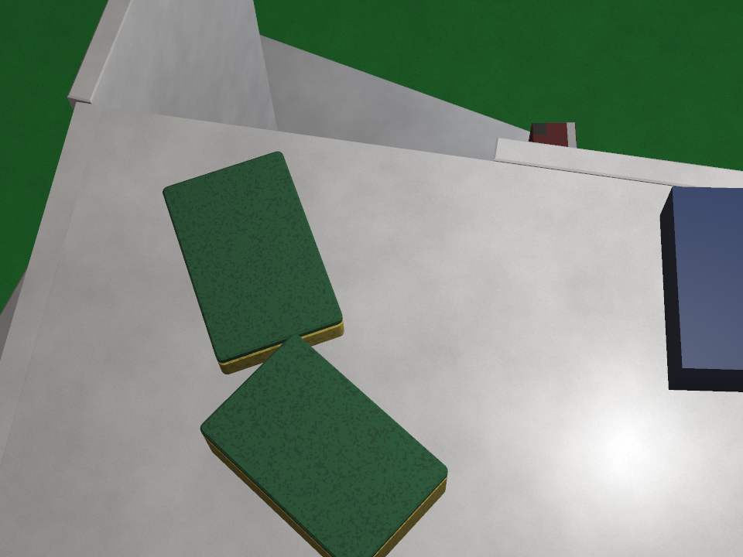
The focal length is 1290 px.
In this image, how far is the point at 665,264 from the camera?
0.643 metres

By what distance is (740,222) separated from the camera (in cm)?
62.3

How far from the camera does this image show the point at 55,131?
2.293m

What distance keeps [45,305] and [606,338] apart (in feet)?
0.926

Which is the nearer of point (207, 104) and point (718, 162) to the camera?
point (207, 104)

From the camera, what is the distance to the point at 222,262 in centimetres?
63.1

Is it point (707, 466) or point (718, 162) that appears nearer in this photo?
point (707, 466)

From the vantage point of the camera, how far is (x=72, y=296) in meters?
0.653

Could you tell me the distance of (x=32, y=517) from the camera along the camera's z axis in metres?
0.610

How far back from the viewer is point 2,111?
7.586 ft

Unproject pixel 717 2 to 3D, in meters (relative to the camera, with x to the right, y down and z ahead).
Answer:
(0.636, -0.507, 2.364)

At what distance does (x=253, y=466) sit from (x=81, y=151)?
21.1cm

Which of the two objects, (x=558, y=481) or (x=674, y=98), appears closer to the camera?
(x=558, y=481)

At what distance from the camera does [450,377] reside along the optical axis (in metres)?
0.631

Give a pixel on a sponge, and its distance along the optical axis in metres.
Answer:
(252, 261), 0.631 metres

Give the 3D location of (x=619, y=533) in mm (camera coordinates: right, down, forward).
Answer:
(116, 119, 600)

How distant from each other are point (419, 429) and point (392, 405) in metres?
0.018

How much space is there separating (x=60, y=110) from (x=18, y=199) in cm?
18.7
